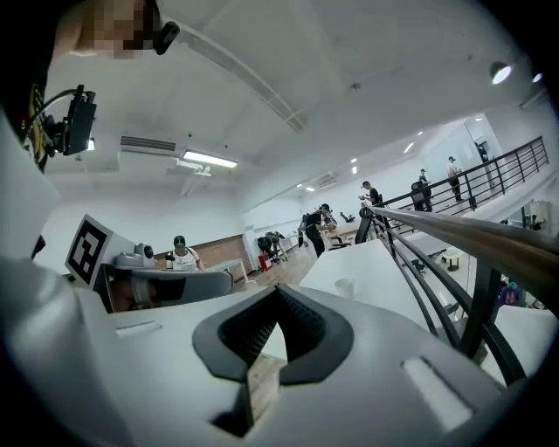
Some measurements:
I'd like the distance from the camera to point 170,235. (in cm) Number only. 260.0
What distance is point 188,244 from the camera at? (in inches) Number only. 113.8
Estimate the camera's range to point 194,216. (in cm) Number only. 319.9
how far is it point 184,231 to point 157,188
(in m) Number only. 1.300
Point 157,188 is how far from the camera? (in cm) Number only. 251.9
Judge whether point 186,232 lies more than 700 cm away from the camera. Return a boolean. false
